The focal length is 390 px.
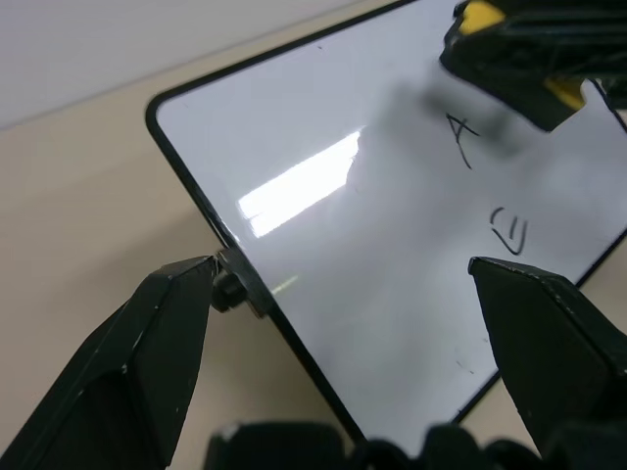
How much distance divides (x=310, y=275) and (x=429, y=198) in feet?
0.257

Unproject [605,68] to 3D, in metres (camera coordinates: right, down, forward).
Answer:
(0.108, -0.062, 0.141)

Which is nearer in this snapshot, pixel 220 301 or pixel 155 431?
pixel 155 431

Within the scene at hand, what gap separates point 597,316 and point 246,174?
0.456 feet

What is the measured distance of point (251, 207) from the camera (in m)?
0.171

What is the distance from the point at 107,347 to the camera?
0.062m

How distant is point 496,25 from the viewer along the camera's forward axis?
0.148 m

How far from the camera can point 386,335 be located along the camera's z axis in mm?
178

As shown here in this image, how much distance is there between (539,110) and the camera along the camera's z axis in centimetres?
16.8

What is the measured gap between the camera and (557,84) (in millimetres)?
156

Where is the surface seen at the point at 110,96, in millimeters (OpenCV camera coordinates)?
(-193, -134, 363)

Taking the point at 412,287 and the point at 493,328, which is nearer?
the point at 493,328

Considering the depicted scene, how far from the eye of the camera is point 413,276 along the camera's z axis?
190mm

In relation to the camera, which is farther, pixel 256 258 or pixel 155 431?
pixel 256 258

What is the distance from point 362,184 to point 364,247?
0.032 metres

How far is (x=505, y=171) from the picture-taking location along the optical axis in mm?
224

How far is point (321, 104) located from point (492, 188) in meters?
0.108
